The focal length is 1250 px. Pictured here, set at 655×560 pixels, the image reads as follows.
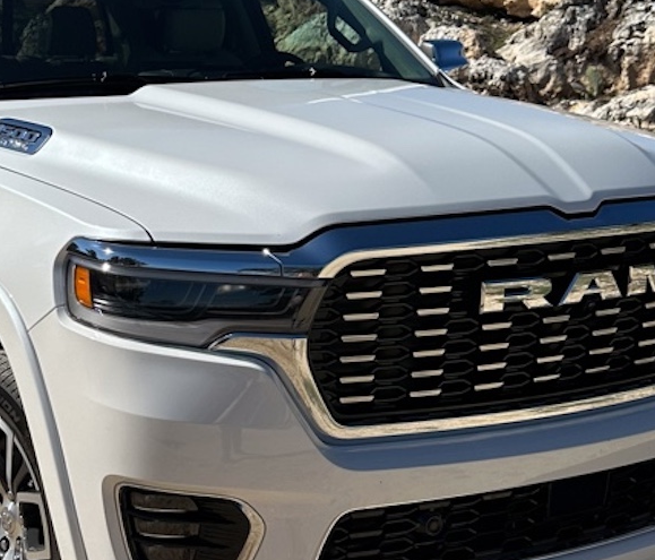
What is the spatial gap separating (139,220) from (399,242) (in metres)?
0.52

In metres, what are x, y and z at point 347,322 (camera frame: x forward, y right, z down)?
(2.41, 0.04, 0.08)

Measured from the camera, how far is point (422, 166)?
8.64 feet

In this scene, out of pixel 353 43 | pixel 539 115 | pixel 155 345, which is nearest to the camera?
pixel 155 345

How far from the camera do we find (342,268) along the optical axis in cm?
238

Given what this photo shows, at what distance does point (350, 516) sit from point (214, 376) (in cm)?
39

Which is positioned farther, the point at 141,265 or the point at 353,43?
the point at 353,43

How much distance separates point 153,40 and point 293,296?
5.59ft

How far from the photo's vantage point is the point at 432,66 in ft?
14.3

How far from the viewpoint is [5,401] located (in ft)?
8.93

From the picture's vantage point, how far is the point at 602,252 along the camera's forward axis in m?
2.67

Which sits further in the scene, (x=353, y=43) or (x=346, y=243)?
(x=353, y=43)

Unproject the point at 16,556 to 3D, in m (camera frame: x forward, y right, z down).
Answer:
(2.88, -0.72, 0.64)

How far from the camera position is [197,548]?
8.03 feet

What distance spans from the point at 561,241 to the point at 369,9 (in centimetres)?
218

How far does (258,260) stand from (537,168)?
70cm

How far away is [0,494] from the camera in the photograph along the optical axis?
2900 millimetres

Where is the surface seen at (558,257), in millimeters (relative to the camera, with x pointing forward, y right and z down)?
(2604, 471, -48)

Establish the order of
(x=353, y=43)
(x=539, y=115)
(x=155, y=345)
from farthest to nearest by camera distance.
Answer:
(x=353, y=43) > (x=539, y=115) > (x=155, y=345)

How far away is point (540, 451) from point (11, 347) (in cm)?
112

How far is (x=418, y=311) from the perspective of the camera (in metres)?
2.46

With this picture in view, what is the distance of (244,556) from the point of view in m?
2.43

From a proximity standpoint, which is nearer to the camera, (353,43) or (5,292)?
(5,292)
